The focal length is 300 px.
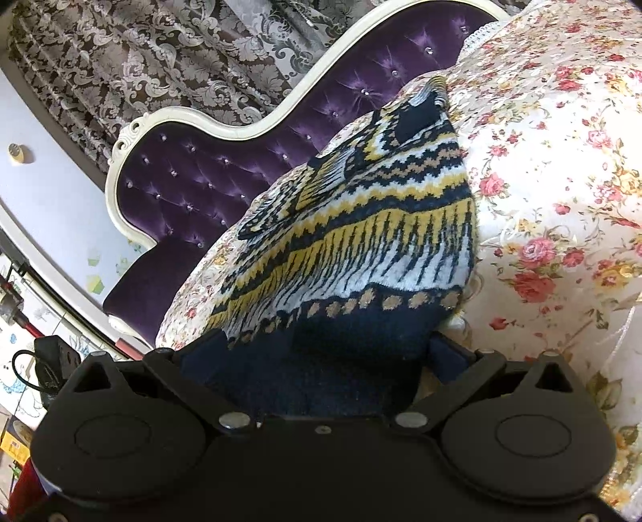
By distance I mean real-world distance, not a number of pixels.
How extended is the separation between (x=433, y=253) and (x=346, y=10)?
2.238 ft

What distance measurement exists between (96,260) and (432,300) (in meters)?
1.125

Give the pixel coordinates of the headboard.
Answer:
(193, 185)

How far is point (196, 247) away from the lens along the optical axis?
2.999 feet

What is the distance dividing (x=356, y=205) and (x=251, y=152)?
650 mm

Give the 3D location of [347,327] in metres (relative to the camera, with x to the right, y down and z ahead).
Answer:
(0.013, 0.036, 0.169)

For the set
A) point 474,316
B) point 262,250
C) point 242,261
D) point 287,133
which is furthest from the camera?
point 287,133

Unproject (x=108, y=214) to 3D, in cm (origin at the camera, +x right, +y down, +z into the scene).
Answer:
(-81.8, -18.9, 90.8)

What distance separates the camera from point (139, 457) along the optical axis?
3.9 centimetres

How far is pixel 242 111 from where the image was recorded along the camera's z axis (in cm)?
77.1

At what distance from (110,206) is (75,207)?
0.192 metres

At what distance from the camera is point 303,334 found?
19.2 cm

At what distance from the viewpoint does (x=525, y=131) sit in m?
0.194

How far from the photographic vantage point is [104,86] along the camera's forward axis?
2.364ft

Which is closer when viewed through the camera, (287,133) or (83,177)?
(287,133)

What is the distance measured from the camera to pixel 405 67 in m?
0.541

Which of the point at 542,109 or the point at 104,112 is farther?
the point at 104,112

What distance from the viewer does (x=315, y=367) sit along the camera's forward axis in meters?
0.169
